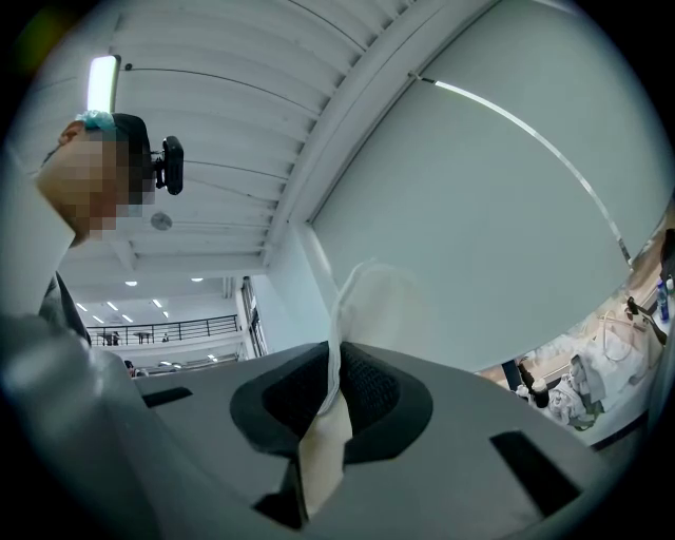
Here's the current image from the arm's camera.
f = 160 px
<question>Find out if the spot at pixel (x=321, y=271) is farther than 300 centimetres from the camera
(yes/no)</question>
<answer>no</answer>
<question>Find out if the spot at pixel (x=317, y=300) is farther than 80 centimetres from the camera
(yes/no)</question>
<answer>yes</answer>
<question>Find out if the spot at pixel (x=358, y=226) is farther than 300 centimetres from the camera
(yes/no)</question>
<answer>no</answer>
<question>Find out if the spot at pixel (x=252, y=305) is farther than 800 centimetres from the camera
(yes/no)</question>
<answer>no</answer>
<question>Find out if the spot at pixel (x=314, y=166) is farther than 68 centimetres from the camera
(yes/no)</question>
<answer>yes</answer>
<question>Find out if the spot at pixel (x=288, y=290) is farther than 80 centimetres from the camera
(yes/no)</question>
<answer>yes</answer>
